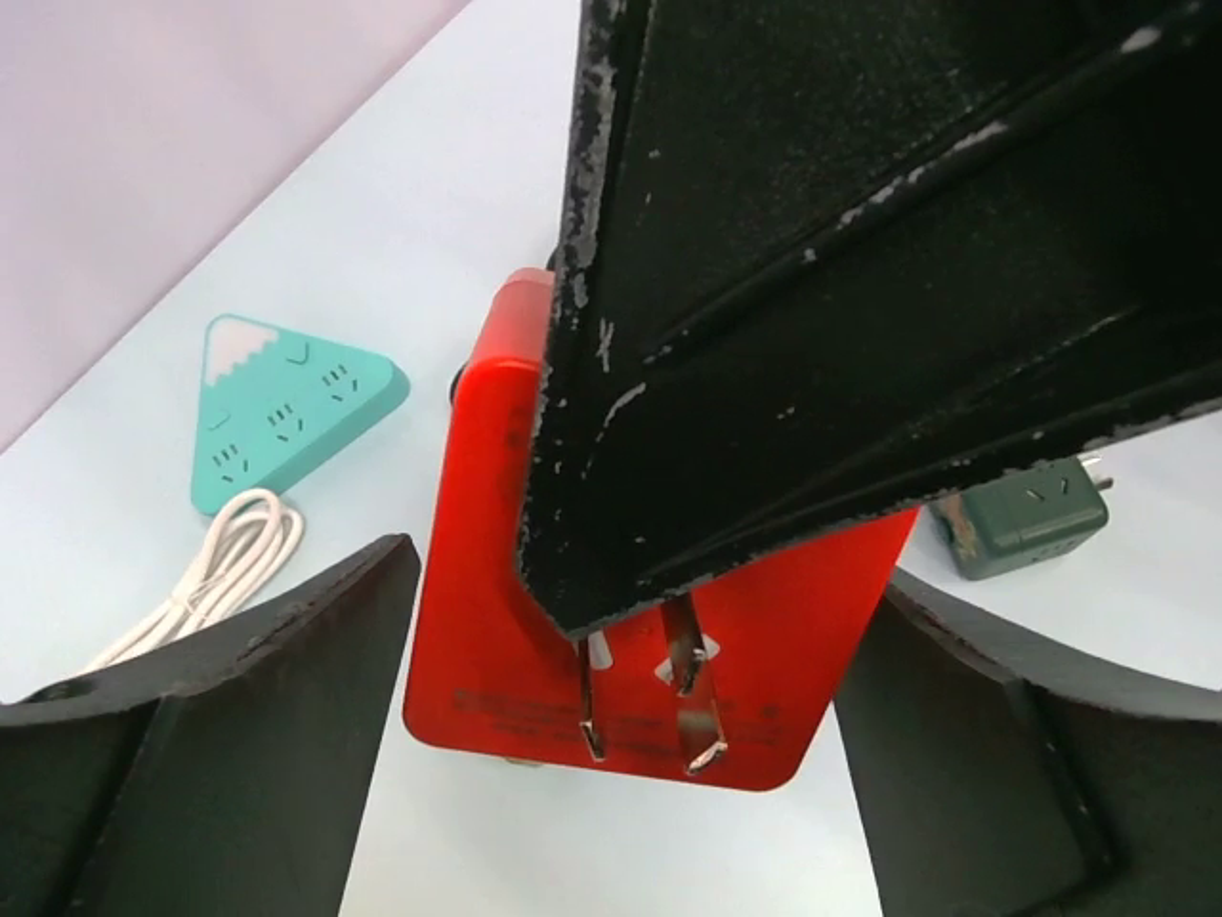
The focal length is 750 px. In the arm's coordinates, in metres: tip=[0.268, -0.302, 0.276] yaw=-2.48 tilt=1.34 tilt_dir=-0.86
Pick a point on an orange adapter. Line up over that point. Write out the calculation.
Orange adapter: pixel (625, 711)
Spot straight below the gripper: (608, 552)
Offset right in the picture ≈ 0.010 m
Offset up in the picture ≈ -0.036 m
Picture right, in the arm's axes = (cos(yaw), sin(yaw)) = (cos(-2.48), sin(-2.48)) = (-0.789, -0.614)
Picture up, in the arm's axes = (-sin(yaw), cos(yaw)) = (0.614, -0.789)
Move = offset right × picture right + offset up × picture up = 0.010 × (-0.789, -0.614) + (-0.036) × (0.614, -0.789) = (-0.030, 0.022) m
New position = tip + move = (0.268, -0.302) + (-0.030, 0.022) = (0.238, -0.280) m
Distance to move = √((-0.030)² + 0.022²) = 0.037 m
Already lined up (within 0.02 m)? 0.037 ≥ 0.02, so no
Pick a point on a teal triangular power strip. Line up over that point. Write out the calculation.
Teal triangular power strip: pixel (287, 396)
Spot straight below the gripper: (608, 552)
Offset right in the picture ≈ -0.252 m
Offset up in the picture ≈ 0.195 m
Picture right, in the arm's axes = (cos(yaw), sin(yaw)) = (cos(-2.48), sin(-2.48)) = (-0.789, -0.614)
Picture up, in the arm's axes = (-sin(yaw), cos(yaw)) = (0.614, -0.789)
Move = offset right × picture right + offset up × picture up = -0.252 × (-0.789, -0.614) + 0.195 × (0.614, -0.789) = (0.319, 0.001) m
New position = tip + move = (0.268, -0.302) + (0.319, 0.001) = (0.587, -0.301) m
Distance to move = √(0.319² + 0.001²) = 0.319 m
Already lined up (within 0.02 m)? 0.319 ≥ 0.02, so no
